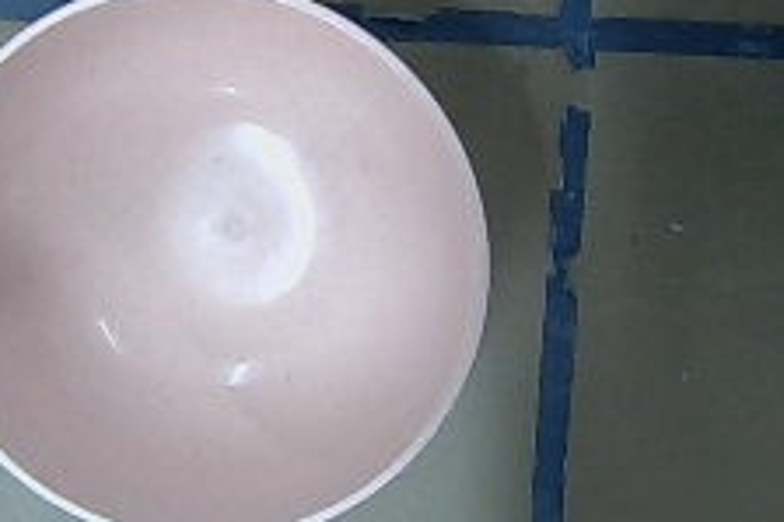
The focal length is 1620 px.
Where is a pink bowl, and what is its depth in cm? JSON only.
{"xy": [201, 253], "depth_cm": 47.7}
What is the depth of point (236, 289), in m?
0.478
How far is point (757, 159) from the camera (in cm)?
48.1
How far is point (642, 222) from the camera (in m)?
0.485
